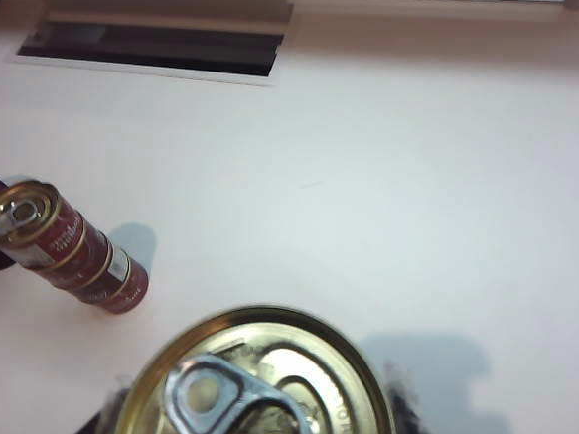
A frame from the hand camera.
- more distant: pixel (34,175) or pixel (134,343): Pixel (34,175).
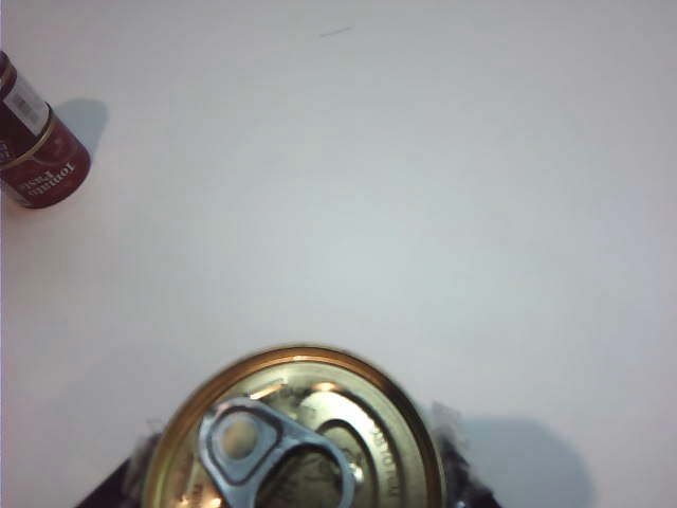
- more distant: pixel (214,182) or pixel (426,437): Pixel (214,182).
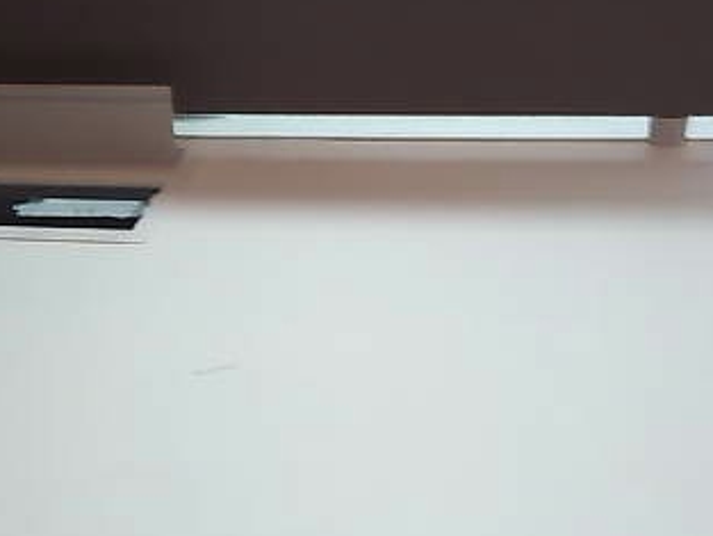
- more distant: pixel (160,452) or pixel (83,322): Pixel (83,322).
